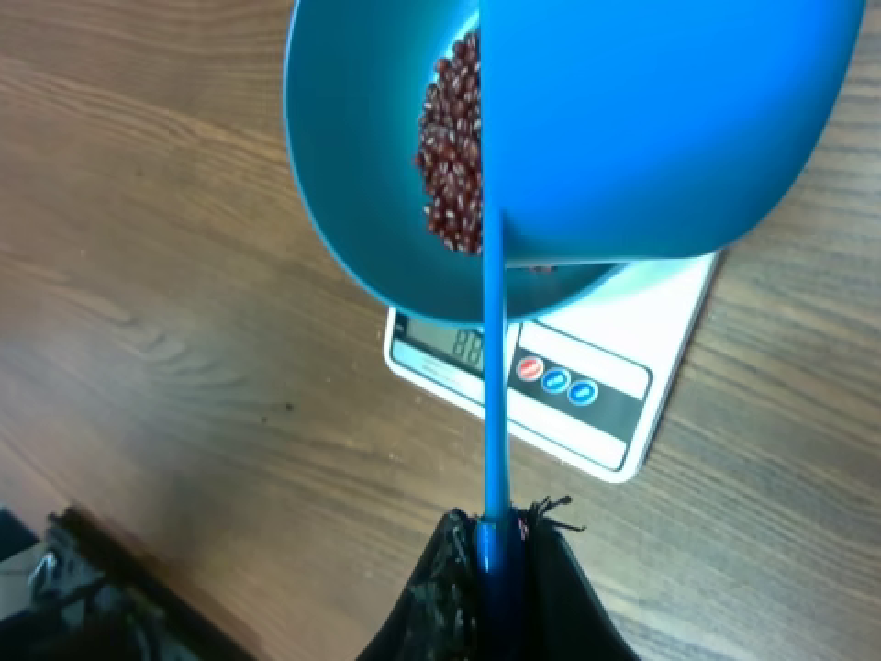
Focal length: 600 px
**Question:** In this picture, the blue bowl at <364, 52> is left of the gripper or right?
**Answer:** Left

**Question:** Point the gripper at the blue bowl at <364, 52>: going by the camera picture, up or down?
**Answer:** Up

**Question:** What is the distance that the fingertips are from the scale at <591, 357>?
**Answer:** ~18.0 cm

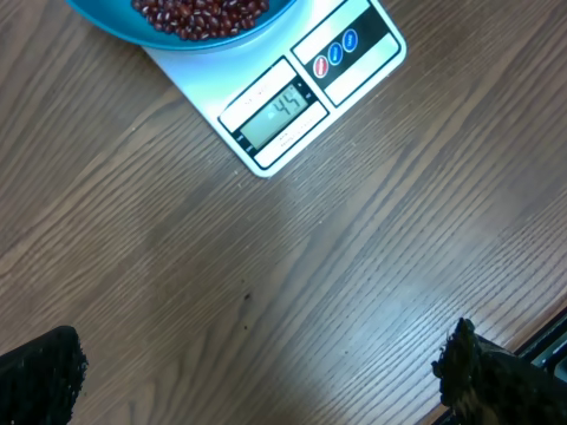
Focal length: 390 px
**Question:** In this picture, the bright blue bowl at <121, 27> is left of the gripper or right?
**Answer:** Left

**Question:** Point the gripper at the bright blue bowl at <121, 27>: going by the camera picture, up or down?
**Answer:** Up

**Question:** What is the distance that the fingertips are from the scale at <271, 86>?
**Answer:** ~22.8 cm

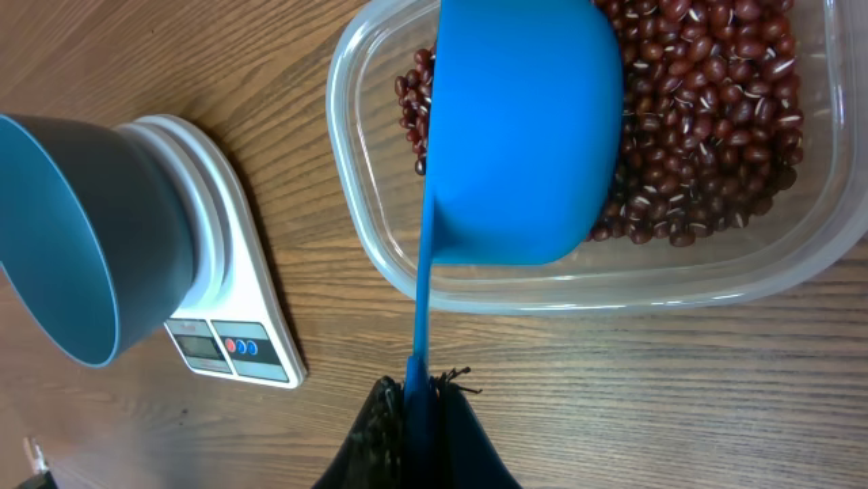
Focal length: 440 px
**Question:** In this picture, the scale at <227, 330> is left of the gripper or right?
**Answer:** Left

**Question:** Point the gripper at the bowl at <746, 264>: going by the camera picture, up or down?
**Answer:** Up

